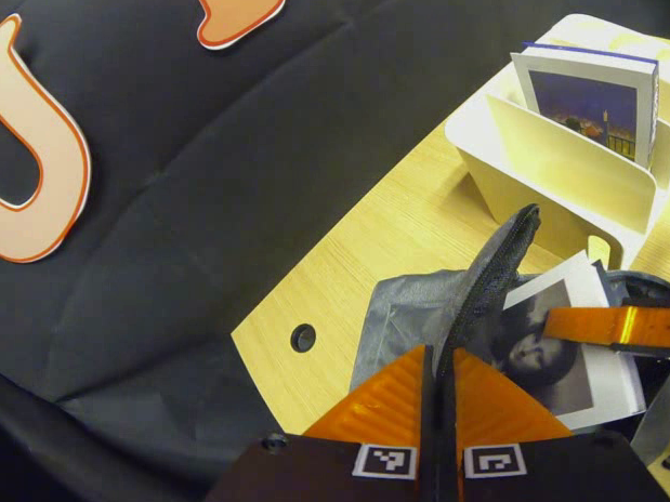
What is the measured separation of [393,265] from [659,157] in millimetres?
441

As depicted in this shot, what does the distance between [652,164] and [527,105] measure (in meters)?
0.20

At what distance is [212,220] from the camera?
1.703ft

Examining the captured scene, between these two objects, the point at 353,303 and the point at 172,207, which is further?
the point at 353,303

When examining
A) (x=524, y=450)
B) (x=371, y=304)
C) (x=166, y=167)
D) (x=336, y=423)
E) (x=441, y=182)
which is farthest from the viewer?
(x=441, y=182)

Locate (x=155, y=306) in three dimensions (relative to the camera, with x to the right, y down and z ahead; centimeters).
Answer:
(-32.4, 11.8, 55.0)

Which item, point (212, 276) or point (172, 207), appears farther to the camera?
point (212, 276)

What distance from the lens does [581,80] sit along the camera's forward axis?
24.4 cm

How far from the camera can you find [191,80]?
0.36 metres

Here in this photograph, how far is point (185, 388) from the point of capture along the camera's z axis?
695 mm

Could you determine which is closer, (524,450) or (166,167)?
(524,450)

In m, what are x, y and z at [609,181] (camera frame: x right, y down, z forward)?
(0.311, -0.085, 0.296)

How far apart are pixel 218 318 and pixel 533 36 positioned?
1002 millimetres

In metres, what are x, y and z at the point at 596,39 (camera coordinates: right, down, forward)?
(0.360, -0.350, 0.301)

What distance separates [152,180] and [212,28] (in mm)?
231

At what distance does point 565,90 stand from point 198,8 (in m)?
0.45

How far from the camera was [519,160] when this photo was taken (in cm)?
42.5

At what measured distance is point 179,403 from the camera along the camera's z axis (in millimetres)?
693

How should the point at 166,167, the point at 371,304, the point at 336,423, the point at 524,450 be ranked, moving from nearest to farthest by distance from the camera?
the point at 524,450
the point at 336,423
the point at 166,167
the point at 371,304

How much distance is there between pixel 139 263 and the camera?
48.6 centimetres

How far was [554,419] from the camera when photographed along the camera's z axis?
0.08 metres

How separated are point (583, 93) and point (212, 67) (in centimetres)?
43.8

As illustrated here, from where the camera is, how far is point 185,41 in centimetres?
31.5
